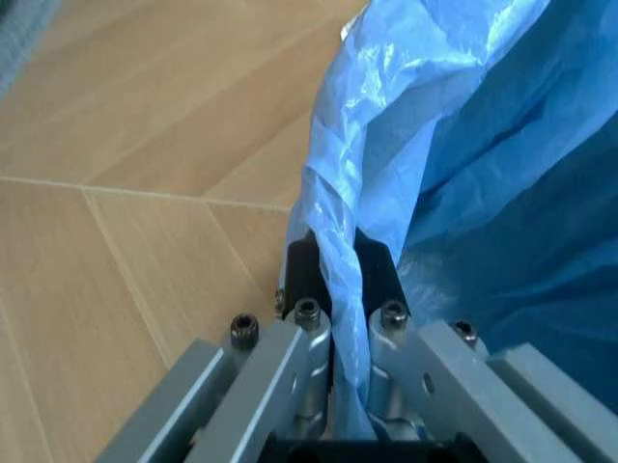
How far does the camera sit from the spot at (x=74, y=92)? 59.3 centimeters
What's the camera depth reading for the spot at (x=120, y=387)? 40.5 centimeters
Quick one: depth of the spot at (x=340, y=313)? 9.5 centimeters
What distance separates the spot at (x=111, y=125) from the camera? 56.6 centimeters
checking depth order, the spot at (x=64, y=360) or the spot at (x=202, y=34) nearer the camera? The spot at (x=64, y=360)
I need to know if the spot at (x=454, y=24) is closer than 6.2 centimeters to the camera. Reply YES or NO. NO
How far from the spot at (x=111, y=125) is the spot at (x=454, y=24)? 61.8 centimeters
need distance the spot at (x=340, y=313) to the spot at (x=120, y=387) 42.3 centimeters
